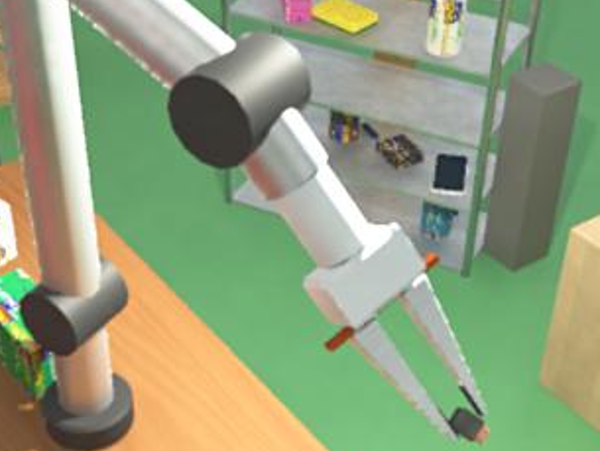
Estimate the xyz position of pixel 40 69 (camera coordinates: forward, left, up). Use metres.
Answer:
(0.930, 0.210, 0.125)

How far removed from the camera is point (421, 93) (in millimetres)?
2365

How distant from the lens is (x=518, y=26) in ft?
7.471

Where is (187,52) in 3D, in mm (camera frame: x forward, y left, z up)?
(812, 79, 121)

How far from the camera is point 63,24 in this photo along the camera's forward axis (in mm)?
926

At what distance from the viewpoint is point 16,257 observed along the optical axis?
142.6 cm

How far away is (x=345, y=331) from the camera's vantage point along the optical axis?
85.6cm

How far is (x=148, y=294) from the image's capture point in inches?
54.05

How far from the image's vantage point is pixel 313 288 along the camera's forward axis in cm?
85.5

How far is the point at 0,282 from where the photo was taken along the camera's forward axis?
49.84 inches

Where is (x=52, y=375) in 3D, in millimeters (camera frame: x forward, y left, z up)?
(1212, 265, -160)

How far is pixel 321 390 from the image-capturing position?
6.887 feet

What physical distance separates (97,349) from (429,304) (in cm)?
38.8
